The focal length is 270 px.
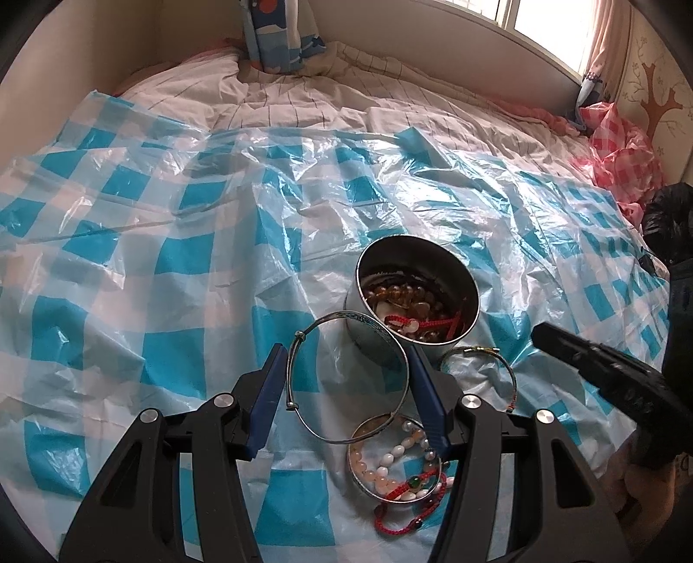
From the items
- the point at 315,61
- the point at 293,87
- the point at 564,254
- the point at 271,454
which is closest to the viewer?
the point at 271,454

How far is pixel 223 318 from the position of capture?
0.614 feet

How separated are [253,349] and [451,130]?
0.617 m

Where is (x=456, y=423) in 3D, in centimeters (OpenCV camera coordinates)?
(3.5, 4.4, 7.0)

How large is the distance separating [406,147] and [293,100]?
31.4cm

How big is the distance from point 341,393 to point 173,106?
1.785 ft

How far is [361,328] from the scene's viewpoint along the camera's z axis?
0.621 ft

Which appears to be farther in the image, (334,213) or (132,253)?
(334,213)

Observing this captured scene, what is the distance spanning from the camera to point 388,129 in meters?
0.464

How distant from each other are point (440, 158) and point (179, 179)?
0.417 meters

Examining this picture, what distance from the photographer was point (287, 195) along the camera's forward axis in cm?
29.5

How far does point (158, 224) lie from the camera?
239mm

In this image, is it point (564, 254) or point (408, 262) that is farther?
point (564, 254)

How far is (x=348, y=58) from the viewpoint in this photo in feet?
2.261

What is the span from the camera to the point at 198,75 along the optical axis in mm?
395

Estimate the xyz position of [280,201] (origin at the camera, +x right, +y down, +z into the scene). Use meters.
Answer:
(-0.069, -0.087, 0.275)

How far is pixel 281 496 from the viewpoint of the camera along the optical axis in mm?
120

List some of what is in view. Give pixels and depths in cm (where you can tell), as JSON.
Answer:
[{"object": "gold cord bracelet", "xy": [513, 381]}, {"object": "large silver bangle", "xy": [402, 359]}, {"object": "pearl bracelet", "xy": [392, 454]}, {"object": "blue pillow", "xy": [277, 39]}, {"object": "round metal tin", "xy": [471, 303], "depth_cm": 19.2}, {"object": "pink checked bag", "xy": [614, 143]}]
